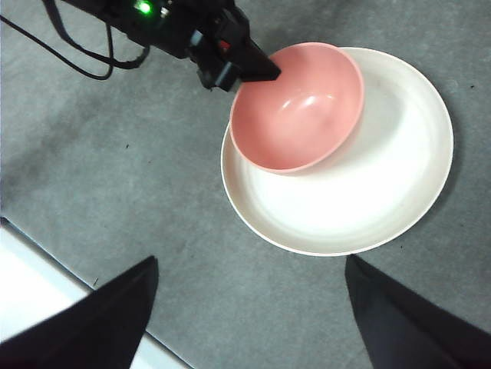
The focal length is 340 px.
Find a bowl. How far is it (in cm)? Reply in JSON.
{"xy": [290, 121], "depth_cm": 33.8}
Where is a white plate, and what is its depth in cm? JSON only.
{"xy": [351, 203], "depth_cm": 30.7}
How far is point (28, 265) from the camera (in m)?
0.409
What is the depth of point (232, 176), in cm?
33.9
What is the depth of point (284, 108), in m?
0.340
